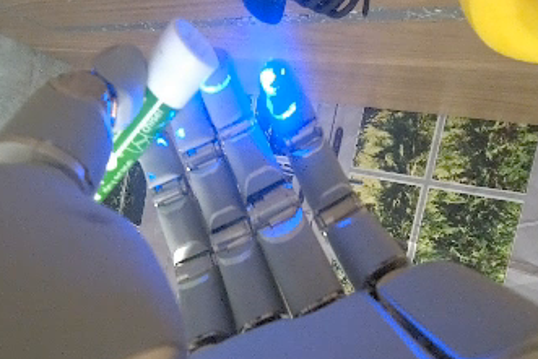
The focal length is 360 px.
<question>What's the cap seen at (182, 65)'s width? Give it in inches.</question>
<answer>0.9in</answer>
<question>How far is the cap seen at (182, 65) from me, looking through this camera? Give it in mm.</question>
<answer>118mm</answer>
